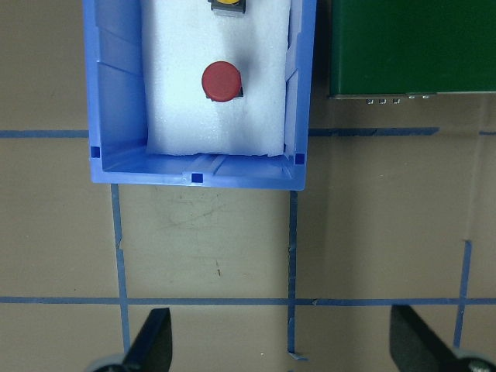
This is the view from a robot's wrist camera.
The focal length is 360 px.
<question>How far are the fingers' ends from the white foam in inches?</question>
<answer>~13.7 in</answer>
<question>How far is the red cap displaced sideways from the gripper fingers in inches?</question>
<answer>Left: 1.6 in</answer>
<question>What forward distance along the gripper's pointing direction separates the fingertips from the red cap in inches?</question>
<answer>~7.9 in</answer>
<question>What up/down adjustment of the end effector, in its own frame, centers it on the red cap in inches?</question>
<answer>Up: 5.5 in</answer>
